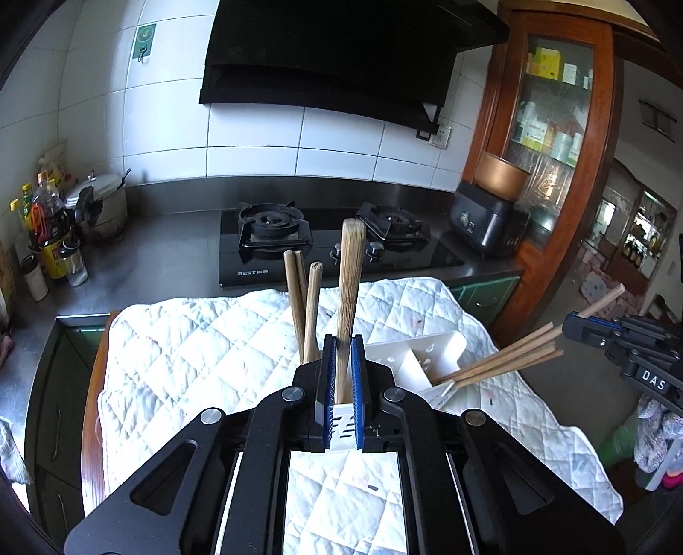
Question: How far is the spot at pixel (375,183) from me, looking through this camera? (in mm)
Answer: 1038 millimeters.

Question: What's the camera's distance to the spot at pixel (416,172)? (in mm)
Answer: 1103 millimeters.

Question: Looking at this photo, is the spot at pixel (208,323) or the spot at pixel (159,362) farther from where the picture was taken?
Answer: The spot at pixel (208,323).

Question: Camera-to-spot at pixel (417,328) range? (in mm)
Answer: 495 millimeters.

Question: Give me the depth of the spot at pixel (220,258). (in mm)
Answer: 606 millimeters.

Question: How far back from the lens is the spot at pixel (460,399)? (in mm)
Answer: 368 millimeters.

